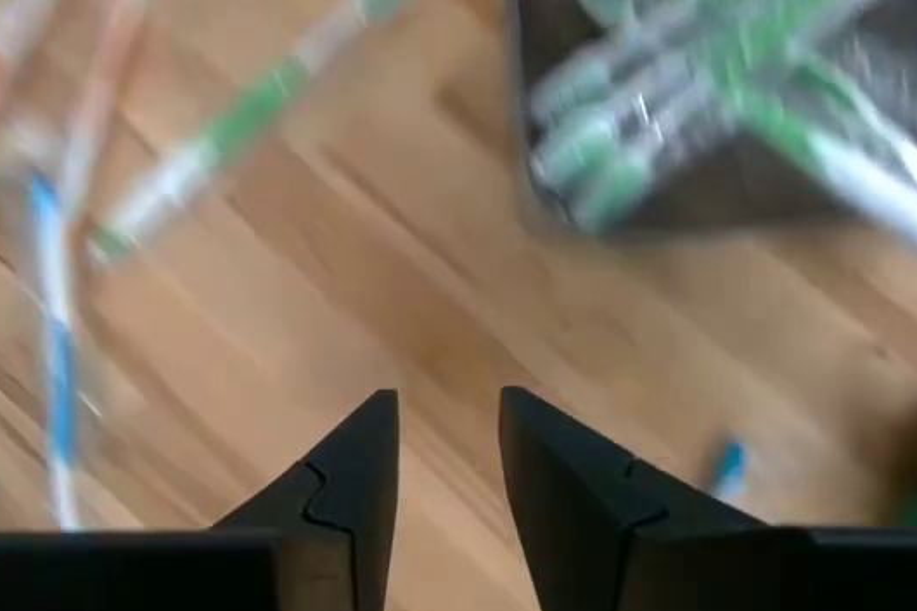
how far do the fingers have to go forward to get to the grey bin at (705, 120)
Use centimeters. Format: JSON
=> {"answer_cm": 9.6}
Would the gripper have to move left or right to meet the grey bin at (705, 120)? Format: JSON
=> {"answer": "right"}
